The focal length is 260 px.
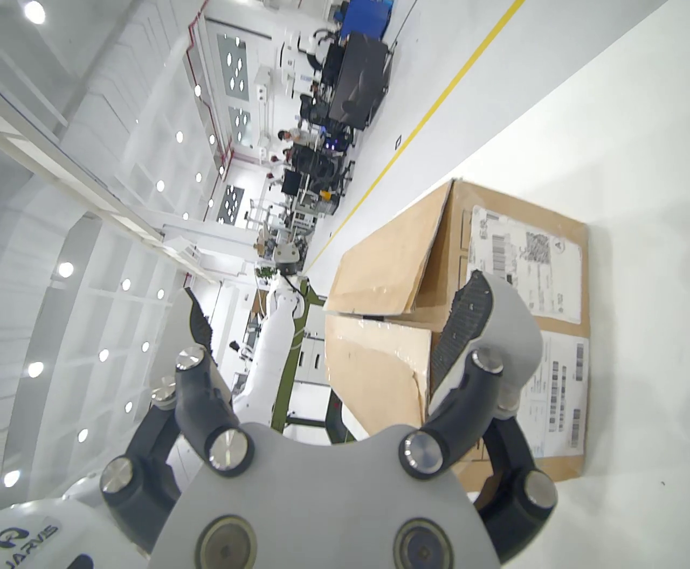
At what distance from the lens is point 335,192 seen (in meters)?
4.464

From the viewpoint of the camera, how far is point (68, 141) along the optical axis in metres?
3.304

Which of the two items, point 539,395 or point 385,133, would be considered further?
point 385,133

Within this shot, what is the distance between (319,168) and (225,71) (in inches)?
141.91

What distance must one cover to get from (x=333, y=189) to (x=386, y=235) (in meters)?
4.385

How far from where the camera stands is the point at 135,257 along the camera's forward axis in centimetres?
548.4

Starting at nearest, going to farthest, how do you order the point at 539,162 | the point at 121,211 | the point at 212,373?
the point at 212,373 → the point at 539,162 → the point at 121,211

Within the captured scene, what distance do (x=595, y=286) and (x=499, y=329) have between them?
0.241 meters

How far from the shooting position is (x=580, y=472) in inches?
7.73

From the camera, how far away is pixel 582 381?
0.210 meters

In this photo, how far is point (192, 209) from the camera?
6495 millimetres

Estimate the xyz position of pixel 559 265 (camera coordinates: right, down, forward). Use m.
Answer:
(0.203, -0.006, 0.217)

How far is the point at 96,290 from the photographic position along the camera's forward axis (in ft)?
15.113

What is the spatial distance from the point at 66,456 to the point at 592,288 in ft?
24.361

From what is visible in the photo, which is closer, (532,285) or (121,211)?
(532,285)

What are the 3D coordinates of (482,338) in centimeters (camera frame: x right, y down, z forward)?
(4.5, 2.0, 7.6)

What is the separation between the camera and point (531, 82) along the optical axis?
1.036m

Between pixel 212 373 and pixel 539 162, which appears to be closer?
pixel 212 373

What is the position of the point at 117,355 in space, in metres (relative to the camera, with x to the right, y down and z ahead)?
(-4.670, 1.792, 5.355)

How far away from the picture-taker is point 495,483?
6.6 cm

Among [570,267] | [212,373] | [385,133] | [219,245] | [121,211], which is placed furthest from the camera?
[219,245]

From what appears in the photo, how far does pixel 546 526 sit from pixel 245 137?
7.689 meters

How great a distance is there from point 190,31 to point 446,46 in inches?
209.18
